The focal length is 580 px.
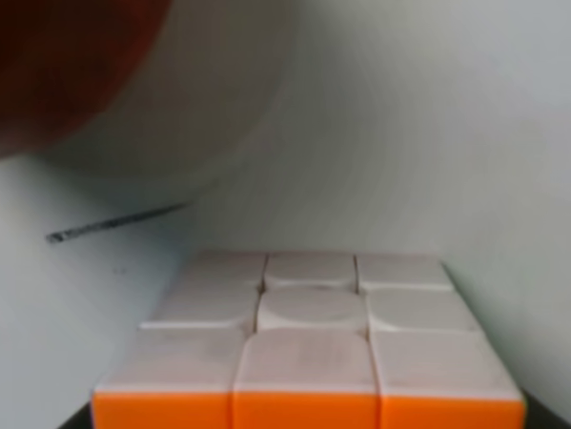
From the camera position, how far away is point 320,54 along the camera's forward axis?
4.92 inches

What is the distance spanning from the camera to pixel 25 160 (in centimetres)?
13.5

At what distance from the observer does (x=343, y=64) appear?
125 millimetres

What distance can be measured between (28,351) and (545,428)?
121 mm

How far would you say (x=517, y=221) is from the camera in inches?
5.22

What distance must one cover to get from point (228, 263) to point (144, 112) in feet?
0.126

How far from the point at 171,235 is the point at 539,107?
8.7 centimetres

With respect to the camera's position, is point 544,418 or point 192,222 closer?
point 544,418

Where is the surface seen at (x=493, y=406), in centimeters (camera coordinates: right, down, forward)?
(3.0, 2.8, 8.4)

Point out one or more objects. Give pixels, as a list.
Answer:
- apple (61, 57)
- cube (308, 353)

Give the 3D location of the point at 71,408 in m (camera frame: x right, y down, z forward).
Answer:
(-0.031, 0.028, 0.085)

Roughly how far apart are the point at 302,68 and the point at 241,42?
0.046 feet

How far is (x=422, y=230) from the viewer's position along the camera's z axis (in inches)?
5.28

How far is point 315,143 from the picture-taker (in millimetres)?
130

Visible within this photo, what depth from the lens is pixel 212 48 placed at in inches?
4.95

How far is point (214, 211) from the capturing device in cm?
13.6

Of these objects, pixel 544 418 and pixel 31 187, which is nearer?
pixel 544 418
